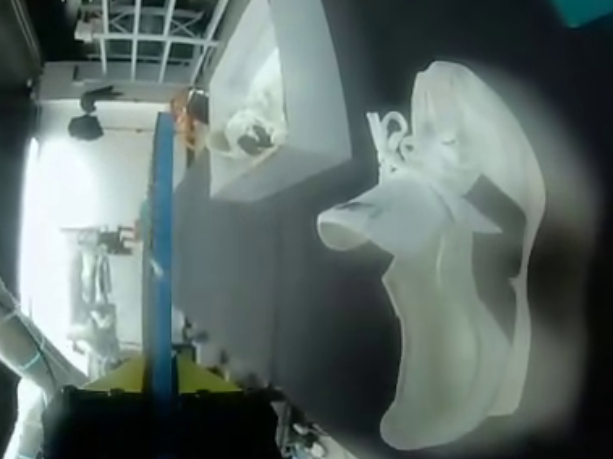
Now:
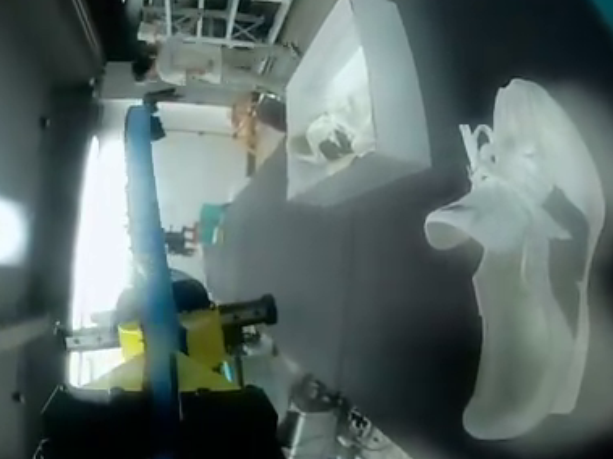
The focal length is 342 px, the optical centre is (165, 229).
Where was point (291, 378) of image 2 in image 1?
[243, 370]
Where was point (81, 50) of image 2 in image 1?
[19, 52]
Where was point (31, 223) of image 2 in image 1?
out of view
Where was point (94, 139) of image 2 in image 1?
[33, 141]
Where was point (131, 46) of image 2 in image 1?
[70, 45]
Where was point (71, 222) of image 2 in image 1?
[14, 226]
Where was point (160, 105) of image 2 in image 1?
[98, 104]
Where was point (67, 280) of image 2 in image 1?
[13, 286]
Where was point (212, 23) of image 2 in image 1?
[150, 20]
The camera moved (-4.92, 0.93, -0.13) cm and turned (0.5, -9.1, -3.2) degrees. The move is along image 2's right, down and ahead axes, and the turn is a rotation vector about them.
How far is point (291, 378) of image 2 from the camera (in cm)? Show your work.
Match in image 1: (243, 370)
Lens distortion: too large to triangulate
Depth by eye ≈ 229.3 cm
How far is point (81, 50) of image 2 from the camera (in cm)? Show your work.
Match in image 1: (19, 52)
Lens distortion: too large to triangulate
Depth by eye ≈ 434.2 cm
